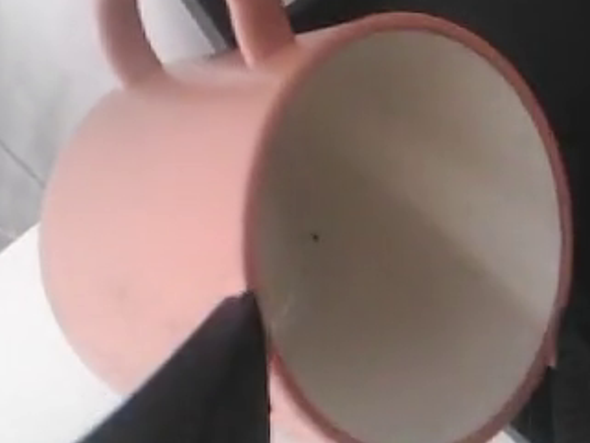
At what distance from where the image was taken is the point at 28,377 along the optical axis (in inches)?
21.78

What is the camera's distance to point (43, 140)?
770 millimetres

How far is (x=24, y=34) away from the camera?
0.722 m

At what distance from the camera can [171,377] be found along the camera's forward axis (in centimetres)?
9.7

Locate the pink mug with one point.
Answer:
[164,236]

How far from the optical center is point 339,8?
357 millimetres

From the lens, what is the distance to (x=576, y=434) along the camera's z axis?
0.101m
